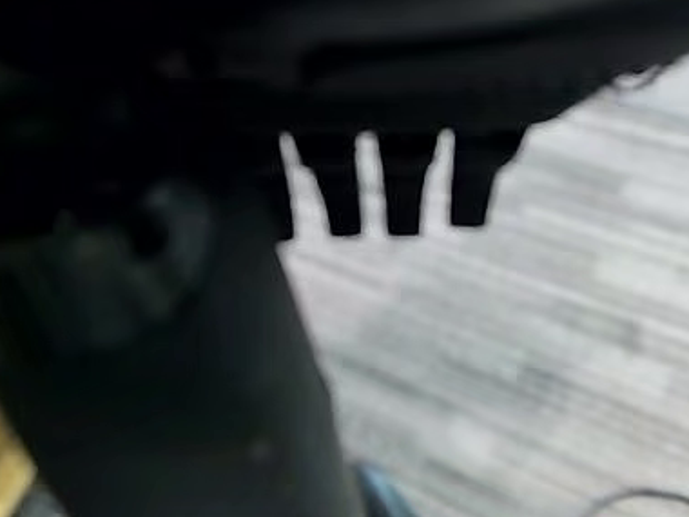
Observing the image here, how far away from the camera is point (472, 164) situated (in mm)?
106

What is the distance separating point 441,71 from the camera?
0.179 ft

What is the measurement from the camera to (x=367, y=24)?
0.05 meters

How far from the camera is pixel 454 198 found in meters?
0.13

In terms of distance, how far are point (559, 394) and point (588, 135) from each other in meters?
0.30

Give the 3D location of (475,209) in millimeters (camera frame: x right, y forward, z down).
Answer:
(33, 132, -12)

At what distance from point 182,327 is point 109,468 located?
0.02m

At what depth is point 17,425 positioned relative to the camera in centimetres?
6.6

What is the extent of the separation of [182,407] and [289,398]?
1.5cm

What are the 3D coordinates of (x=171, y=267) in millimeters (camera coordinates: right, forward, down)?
(-18, 60, 1)

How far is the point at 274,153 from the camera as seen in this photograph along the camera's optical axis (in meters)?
0.07

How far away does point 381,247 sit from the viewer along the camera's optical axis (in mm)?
623

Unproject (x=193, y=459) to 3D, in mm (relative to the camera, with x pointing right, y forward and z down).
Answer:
(-18, 69, 24)

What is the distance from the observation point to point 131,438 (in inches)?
2.61

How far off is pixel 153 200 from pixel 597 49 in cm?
4.8

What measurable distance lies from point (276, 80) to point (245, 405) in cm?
3.9

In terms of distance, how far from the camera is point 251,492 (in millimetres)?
75
